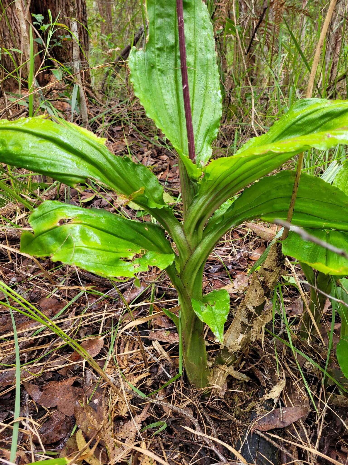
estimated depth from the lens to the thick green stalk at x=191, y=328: 22.5 inches
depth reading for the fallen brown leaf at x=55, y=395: 23.8 inches
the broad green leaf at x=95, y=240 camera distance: 19.0 inches
